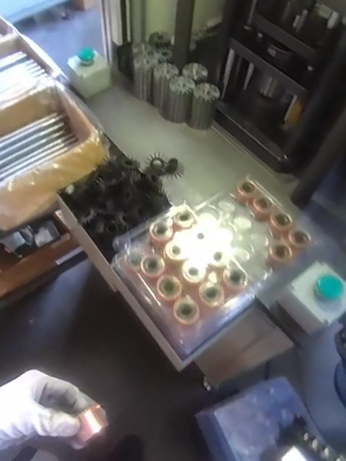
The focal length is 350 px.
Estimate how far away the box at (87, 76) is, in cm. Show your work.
Endpoints: (80, 50), (102, 91)
Real size ≈ 10.9 cm
Size in pixels = sqrt((102 - 80)^2 + (91 - 50)^2) = 47 px
Distance = focal length * real size / size in pixels = 350 * 10.9 / 47 = 81.2 cm
